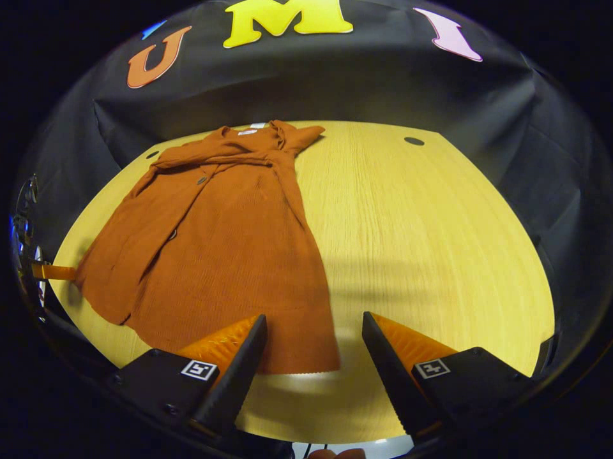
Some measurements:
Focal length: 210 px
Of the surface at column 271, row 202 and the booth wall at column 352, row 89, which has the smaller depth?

The surface at column 271, row 202

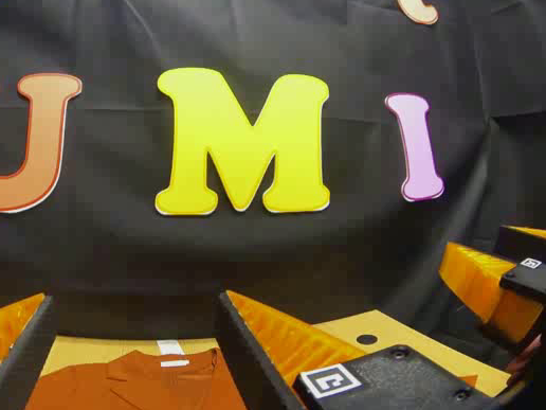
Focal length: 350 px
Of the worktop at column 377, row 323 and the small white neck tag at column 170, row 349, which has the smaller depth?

The small white neck tag

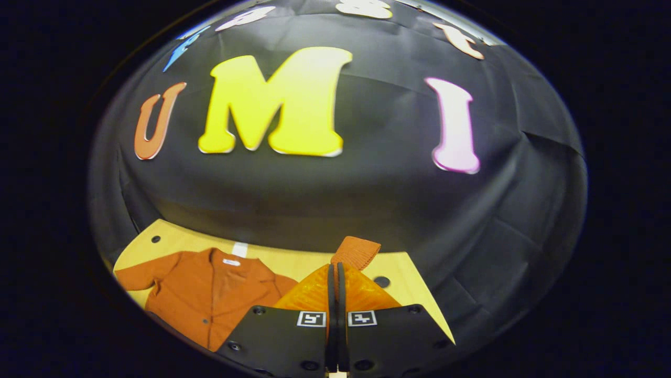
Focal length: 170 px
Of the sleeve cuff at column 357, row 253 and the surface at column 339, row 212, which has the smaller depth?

The sleeve cuff at column 357, row 253

